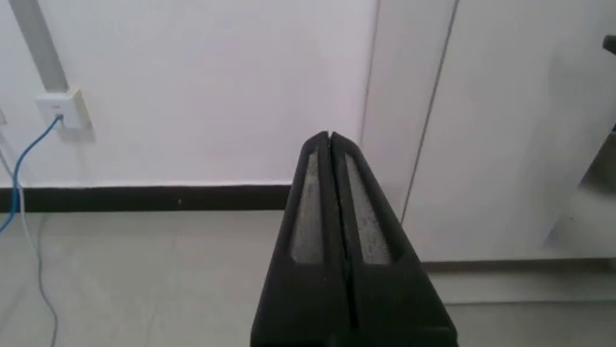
Can you tell me which is farther away, the cabinet at (512, 122) or the spot at (540, 313)?
=> the spot at (540, 313)
Could you work out the distance between the spot at (536, 338) and the cabinet at (512, 122)? Report lengths in millimetres. A rough figure will do. Spell it out.
=> three hundred ninety-six millimetres
Are the camera and the spot at (67, 339) separated by more than 300 millimetres? True or false?
=> true
